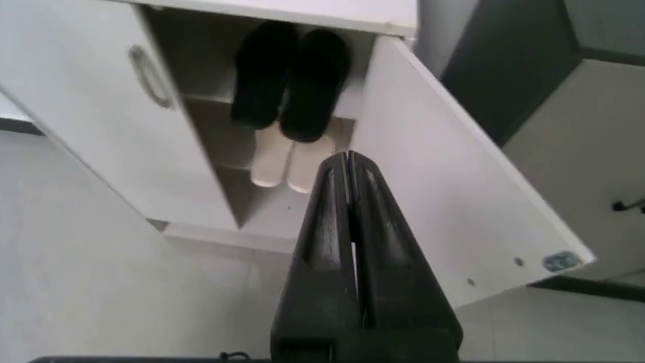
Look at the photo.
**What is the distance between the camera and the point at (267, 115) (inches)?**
The depth of the point at (267, 115) is 22.5 inches.

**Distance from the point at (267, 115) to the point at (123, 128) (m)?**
In the real scene, the point at (123, 128) and the point at (267, 115) are separated by 0.269 meters, point to point.

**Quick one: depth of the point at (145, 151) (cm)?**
From the viewpoint of this photo, the point at (145, 151) is 67.2 centimeters away.

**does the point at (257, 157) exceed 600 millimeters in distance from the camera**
yes

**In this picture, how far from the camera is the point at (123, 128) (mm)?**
The distance between the lens and the point at (123, 128) is 611 millimeters.

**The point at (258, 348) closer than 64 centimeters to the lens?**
no

